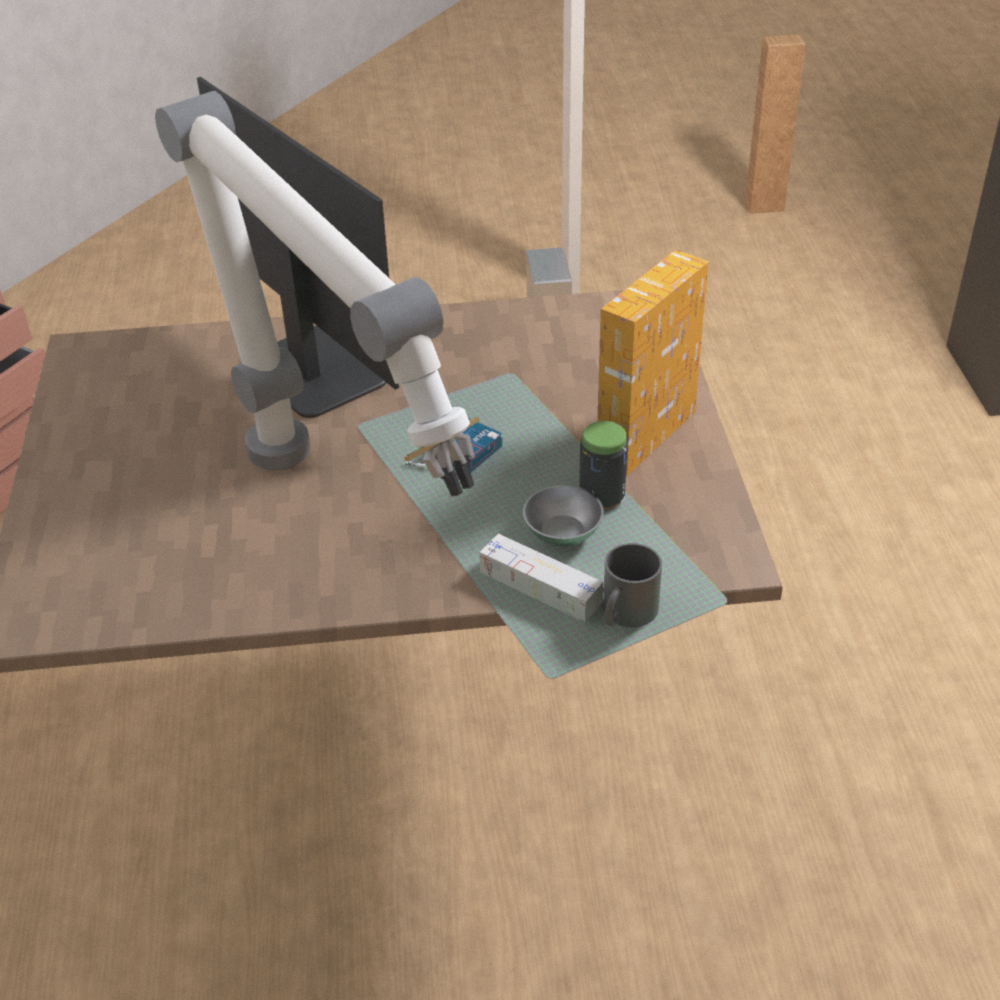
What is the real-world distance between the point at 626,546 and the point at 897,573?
1424 mm

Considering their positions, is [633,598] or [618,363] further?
[618,363]

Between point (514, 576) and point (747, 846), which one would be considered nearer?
point (514, 576)

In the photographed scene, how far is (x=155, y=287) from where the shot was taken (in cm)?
404.8

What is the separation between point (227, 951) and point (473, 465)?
1.003m

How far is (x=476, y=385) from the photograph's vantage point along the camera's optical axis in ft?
7.454

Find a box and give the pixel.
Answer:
[541,577]

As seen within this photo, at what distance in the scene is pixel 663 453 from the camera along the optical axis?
2.129m

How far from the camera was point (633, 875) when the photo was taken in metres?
2.499

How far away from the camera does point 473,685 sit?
2.852m

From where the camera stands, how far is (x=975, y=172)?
14.625 ft

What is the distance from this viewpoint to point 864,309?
3872 millimetres

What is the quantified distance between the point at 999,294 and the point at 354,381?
1.861m

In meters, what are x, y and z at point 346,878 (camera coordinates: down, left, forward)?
(0.697, 0.283, 2.509)

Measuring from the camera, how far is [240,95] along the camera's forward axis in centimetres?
467.3

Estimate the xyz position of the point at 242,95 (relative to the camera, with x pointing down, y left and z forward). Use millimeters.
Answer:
(-1389, 885, 4682)

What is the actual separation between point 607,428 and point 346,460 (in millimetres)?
428

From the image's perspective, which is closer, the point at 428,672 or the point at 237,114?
the point at 237,114
